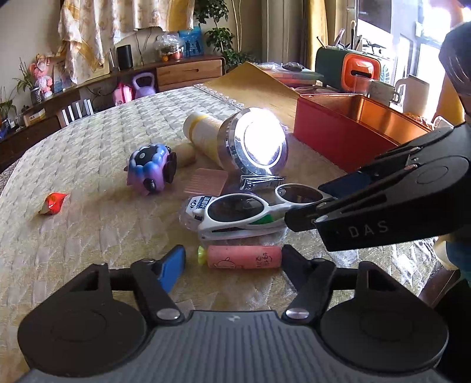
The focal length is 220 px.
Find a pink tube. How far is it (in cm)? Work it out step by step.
Pixel: (243, 257)
Endpoints: (240, 245), (240, 269)
Apparent size = 269 - 245 = 24 px
True size ≈ 1.7 cm
Depth = focal length · true size / apparent size = 220 · 1.7 / 24 = 15.6 cm
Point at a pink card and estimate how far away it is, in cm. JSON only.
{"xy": [207, 183], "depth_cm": 22.2}
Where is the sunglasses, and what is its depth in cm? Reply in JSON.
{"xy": [250, 209], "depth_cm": 17.1}
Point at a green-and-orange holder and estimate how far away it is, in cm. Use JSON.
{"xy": [347, 68], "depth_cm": 50.1}
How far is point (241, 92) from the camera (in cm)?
51.9
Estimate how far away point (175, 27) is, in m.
1.325
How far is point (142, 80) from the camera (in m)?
1.415
